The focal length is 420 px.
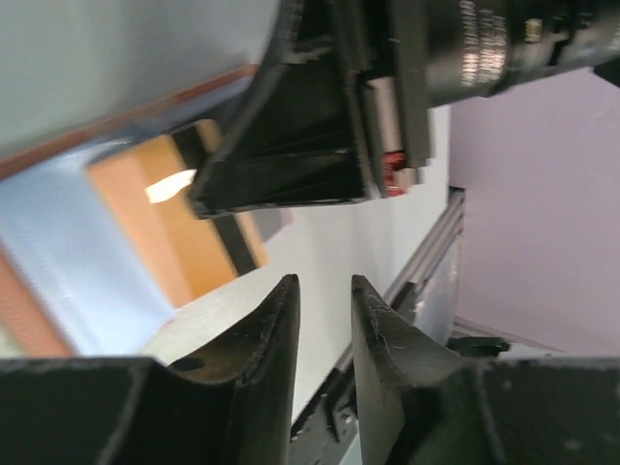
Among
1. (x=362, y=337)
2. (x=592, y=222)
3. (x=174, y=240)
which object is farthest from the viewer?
(x=592, y=222)

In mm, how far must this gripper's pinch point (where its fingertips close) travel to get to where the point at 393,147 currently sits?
57

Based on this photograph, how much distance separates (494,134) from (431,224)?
159 mm

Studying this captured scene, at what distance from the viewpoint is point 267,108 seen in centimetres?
16.1

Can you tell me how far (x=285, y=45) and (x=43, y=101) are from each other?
0.090m

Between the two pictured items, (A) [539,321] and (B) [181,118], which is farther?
(A) [539,321]

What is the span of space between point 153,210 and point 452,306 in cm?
66.7

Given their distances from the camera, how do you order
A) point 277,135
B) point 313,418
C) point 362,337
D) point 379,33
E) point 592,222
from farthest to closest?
point 592,222 > point 313,418 > point 277,135 > point 379,33 > point 362,337

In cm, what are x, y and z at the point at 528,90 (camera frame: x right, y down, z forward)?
(28.1, -18.2, 51.9)

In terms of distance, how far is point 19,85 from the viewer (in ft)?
0.478

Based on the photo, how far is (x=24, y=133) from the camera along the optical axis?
150 mm

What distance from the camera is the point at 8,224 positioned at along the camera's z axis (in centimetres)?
15.2

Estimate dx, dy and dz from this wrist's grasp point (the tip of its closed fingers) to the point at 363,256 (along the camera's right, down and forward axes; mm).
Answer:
(47, 5, 253)

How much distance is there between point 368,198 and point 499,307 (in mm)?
658

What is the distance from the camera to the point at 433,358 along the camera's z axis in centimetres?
7.4

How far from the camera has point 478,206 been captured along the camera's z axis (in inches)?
25.59

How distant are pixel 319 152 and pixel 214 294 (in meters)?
0.120

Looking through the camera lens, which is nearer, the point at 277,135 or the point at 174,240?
the point at 277,135

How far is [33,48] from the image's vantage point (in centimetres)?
14.7

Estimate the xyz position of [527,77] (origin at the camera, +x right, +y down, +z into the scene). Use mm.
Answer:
(84, -60, 156)

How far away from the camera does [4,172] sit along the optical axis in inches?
5.81

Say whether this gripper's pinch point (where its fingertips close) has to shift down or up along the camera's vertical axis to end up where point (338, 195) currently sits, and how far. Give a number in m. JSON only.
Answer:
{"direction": "up", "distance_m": 0.034}

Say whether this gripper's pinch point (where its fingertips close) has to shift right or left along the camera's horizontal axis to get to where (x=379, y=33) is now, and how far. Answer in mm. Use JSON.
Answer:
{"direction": "right", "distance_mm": 18}

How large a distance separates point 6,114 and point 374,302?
0.452ft

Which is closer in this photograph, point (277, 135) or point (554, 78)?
point (277, 135)

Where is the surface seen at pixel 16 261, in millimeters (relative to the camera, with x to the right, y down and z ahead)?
(-107, 11, 157)

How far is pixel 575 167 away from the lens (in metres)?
0.534
